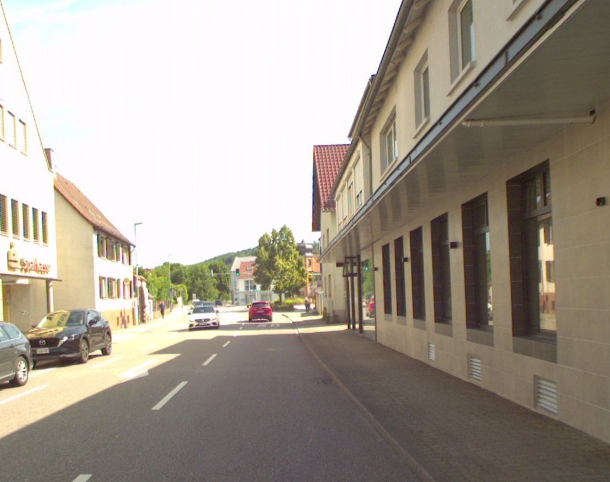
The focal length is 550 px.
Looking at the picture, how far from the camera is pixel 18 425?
6.67 m

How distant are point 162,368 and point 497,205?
8648mm

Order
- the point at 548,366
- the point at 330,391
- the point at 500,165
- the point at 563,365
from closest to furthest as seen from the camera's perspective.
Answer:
1. the point at 563,365
2. the point at 548,366
3. the point at 500,165
4. the point at 330,391

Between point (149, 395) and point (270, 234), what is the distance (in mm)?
66274

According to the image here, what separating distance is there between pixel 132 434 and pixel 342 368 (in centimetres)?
629

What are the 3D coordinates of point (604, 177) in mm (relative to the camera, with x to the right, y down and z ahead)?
(2595, -511, 5196)

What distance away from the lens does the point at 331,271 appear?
34152 millimetres

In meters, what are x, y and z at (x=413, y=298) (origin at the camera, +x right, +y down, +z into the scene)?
(2.44, 1.36, 12.89)

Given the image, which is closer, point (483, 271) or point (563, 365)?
point (563, 365)

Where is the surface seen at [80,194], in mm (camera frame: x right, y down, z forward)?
(-17402, -3423, 41562)

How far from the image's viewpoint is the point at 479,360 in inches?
335

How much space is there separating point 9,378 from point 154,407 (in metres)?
4.43

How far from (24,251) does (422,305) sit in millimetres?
16912

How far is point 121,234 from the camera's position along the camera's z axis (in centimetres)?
4418

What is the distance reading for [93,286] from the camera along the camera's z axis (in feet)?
105

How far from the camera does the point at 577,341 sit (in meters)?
5.67

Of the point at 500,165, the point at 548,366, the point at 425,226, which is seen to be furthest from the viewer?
the point at 425,226

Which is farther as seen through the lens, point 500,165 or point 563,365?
point 500,165

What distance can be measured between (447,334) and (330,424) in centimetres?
415

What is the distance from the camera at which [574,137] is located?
572cm

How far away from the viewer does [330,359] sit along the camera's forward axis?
45.0 feet

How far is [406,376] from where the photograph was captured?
9861 mm

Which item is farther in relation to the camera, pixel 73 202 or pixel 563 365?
pixel 73 202
